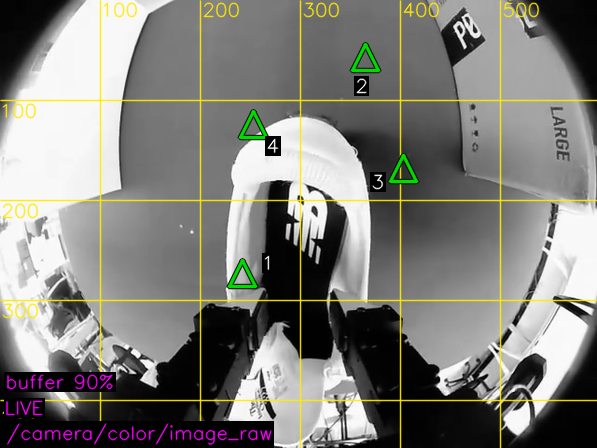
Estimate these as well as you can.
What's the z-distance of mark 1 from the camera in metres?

approximately 0.112 m

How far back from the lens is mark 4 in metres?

approximately 0.157 m

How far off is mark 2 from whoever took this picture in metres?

approximately 0.132 m

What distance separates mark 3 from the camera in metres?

approximately 0.161 m

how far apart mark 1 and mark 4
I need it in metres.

approximately 0.124 m

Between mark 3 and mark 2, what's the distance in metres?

approximately 0.115 m

